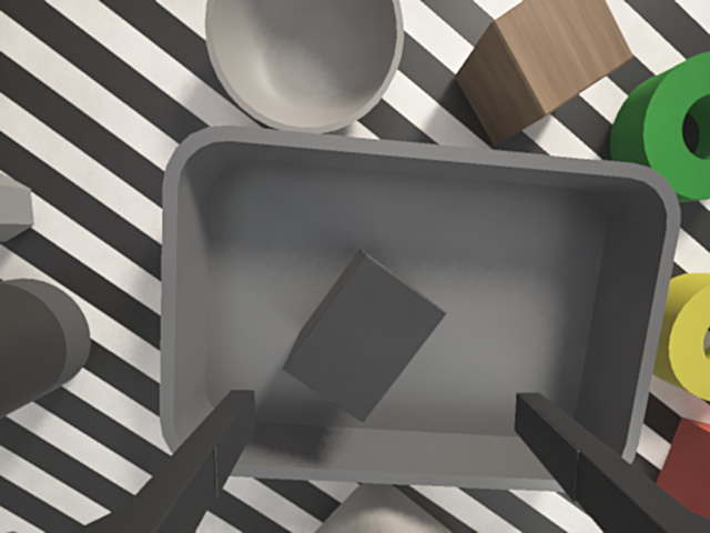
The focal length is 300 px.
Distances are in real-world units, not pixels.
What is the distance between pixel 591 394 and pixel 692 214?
11.9 cm

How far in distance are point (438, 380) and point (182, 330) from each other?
0.139 meters

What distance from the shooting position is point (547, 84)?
122mm

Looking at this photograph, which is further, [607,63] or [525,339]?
[525,339]

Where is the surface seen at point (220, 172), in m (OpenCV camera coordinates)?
(-0.071, -0.050, 0.160)

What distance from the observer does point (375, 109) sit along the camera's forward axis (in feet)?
0.532

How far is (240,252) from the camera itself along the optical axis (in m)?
0.165

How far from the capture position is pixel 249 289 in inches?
6.59

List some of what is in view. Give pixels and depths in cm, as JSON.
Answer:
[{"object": "bowl", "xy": [305, 58], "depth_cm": 15.5}, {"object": "block", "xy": [362, 337], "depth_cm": 12.3}, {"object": "tray", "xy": [455, 230], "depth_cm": 16.8}]

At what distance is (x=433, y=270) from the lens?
0.556 ft

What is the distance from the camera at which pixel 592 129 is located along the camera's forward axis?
0.548 feet

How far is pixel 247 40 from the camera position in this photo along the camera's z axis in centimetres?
14.7

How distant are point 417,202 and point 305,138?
0.069m

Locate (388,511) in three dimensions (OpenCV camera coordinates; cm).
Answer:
(1.9, 13.4, 16.6)

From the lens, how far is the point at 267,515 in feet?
0.610

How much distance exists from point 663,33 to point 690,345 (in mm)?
168

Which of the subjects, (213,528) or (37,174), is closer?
(37,174)
